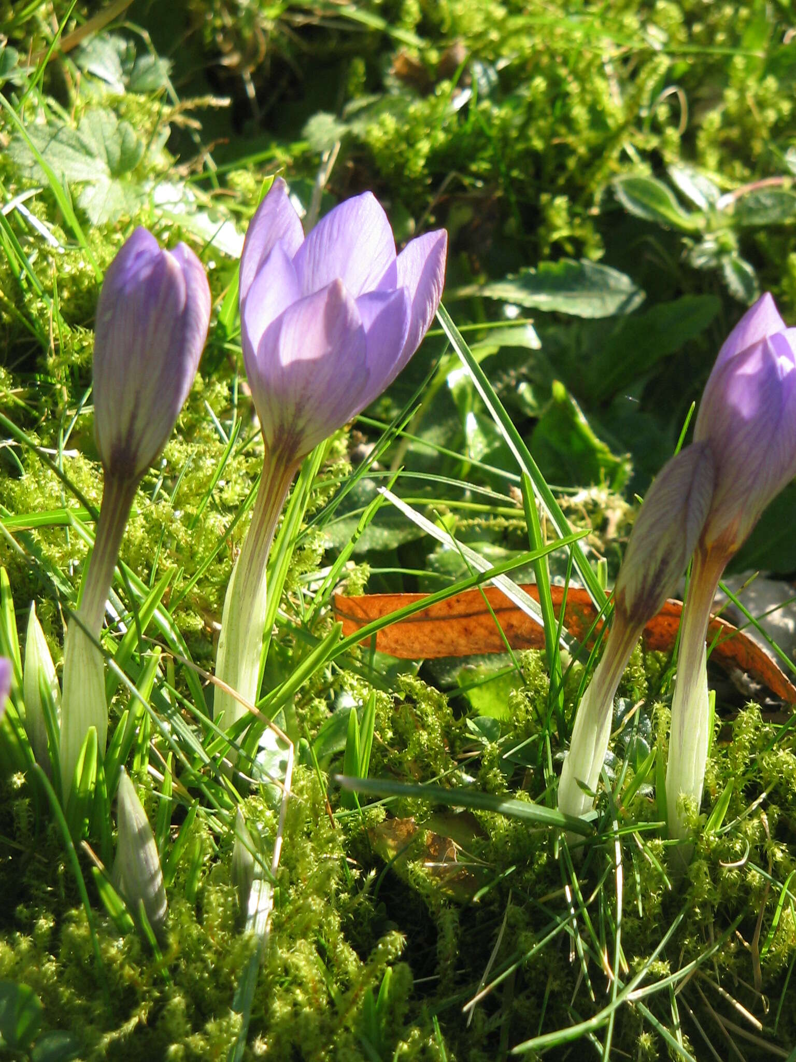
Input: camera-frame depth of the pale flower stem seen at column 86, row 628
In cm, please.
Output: 23.7
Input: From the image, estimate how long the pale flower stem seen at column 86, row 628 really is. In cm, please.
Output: 5.0
